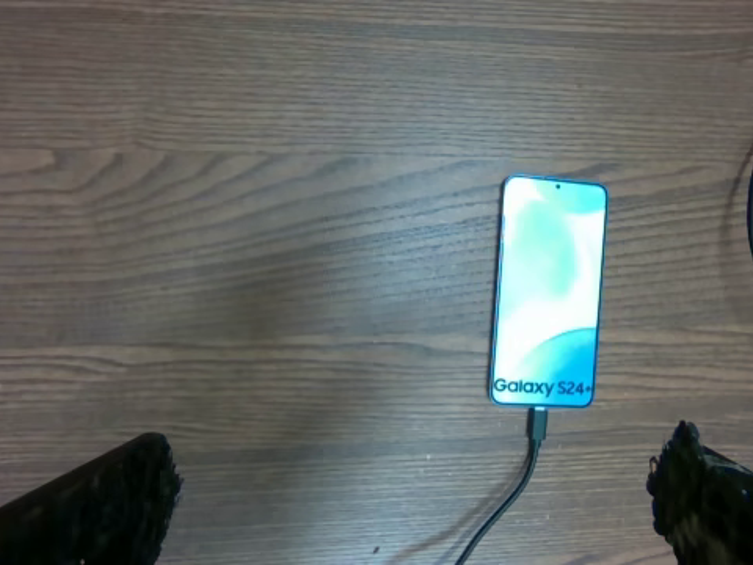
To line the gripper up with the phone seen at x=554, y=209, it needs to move 9.0 cm right.
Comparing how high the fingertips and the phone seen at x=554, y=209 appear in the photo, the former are lower.
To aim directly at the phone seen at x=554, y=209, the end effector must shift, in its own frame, down.
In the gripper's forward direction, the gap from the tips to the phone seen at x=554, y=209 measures 26.8 cm.
